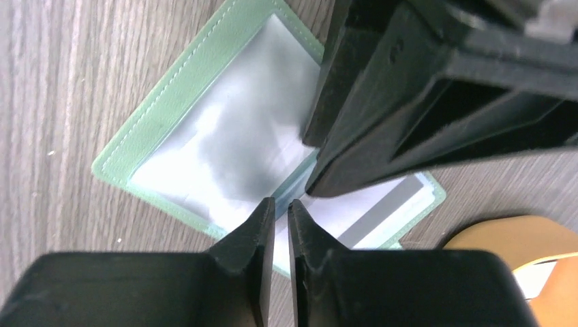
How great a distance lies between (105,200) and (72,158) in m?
0.024

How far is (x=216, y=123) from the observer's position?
0.135 meters

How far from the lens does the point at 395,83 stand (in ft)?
0.224

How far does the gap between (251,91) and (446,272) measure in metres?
0.114

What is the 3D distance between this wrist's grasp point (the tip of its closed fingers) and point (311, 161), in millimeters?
27

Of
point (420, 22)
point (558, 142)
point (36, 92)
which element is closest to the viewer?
point (420, 22)

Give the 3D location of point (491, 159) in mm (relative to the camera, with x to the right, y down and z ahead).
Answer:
(69, -2, 98)

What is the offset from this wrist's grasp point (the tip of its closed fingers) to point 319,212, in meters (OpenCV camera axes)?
(0.022, 0.007, 0.014)

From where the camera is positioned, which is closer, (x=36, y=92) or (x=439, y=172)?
(x=36, y=92)

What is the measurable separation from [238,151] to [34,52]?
86 mm

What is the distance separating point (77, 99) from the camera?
11.9 cm

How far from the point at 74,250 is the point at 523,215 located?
27.2 centimetres

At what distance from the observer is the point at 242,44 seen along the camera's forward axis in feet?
0.401

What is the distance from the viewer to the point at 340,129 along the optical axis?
0.096 metres

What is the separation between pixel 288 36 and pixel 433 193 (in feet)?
0.413

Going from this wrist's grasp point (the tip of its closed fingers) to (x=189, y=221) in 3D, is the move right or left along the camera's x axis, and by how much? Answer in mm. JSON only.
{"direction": "left", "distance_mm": 47}

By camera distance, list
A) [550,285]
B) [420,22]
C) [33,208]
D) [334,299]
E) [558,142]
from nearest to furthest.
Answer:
1. [334,299]
2. [420,22]
3. [558,142]
4. [33,208]
5. [550,285]

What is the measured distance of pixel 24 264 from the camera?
0.147 metres

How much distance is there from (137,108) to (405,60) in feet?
0.355

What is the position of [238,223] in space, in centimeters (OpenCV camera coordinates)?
(-2.5, 3.1, 16.1)

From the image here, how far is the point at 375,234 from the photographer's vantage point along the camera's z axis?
17.8 centimetres

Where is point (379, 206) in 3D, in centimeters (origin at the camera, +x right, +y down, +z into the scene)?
(5.4, 2.2, 16.9)

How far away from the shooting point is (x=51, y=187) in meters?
0.133

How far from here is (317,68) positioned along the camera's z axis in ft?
0.435

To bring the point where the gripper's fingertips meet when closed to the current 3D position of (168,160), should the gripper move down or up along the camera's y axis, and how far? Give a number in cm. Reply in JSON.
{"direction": "up", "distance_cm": 2.1}

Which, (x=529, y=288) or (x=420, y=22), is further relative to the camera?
(x=529, y=288)
